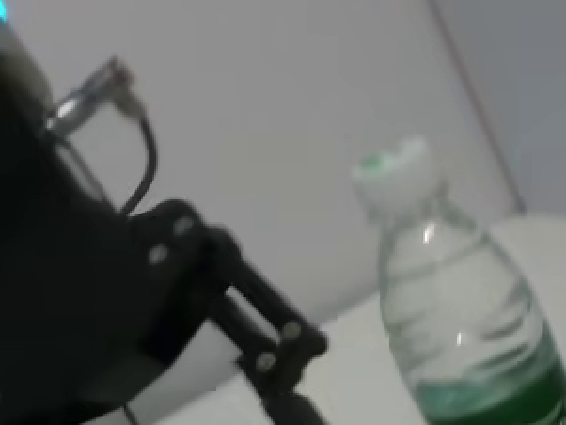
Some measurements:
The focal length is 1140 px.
The real width of the white cap at x=397, y=181 is roughly 0.030 metres.
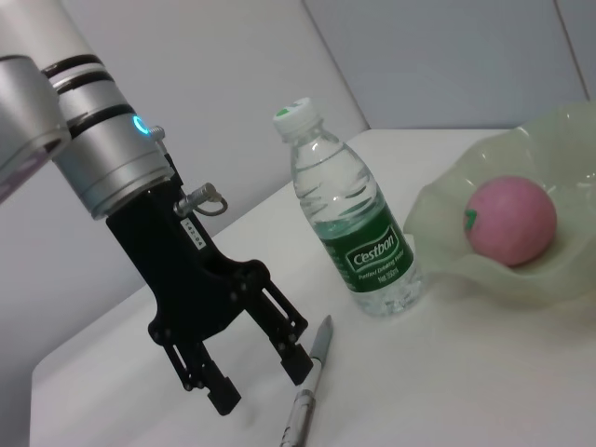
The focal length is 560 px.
The real width of the bottle at x=348, y=214 is roughly 0.057 metres.
